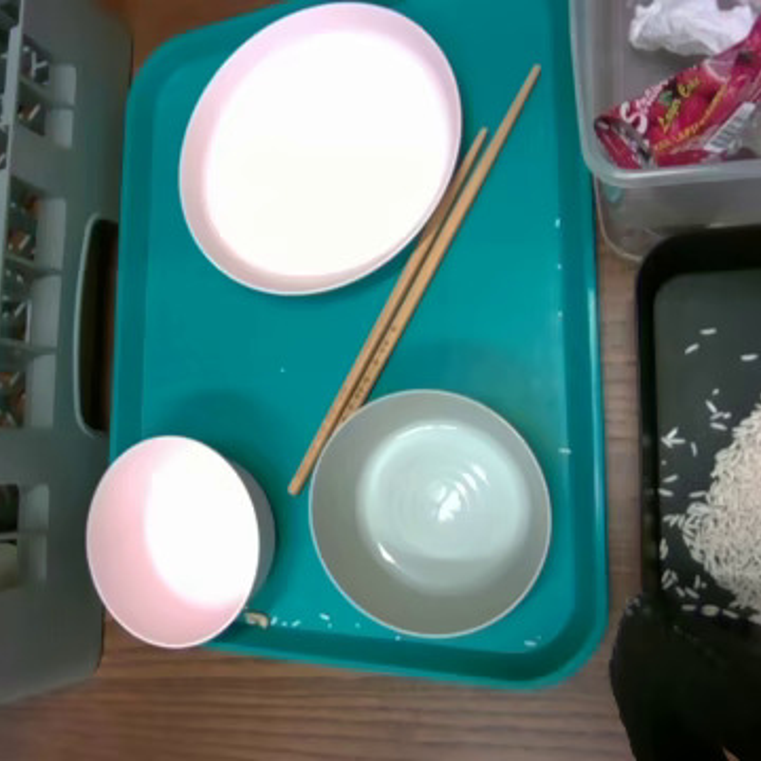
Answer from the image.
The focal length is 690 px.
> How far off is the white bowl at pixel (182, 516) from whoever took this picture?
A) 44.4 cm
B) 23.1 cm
A) 44.4 cm
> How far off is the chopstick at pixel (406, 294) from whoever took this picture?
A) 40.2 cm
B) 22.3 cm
A) 40.2 cm
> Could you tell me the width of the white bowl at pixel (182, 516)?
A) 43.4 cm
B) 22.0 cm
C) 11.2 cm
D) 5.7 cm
C) 11.2 cm
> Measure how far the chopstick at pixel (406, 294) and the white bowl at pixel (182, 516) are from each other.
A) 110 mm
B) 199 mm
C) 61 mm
B) 199 mm
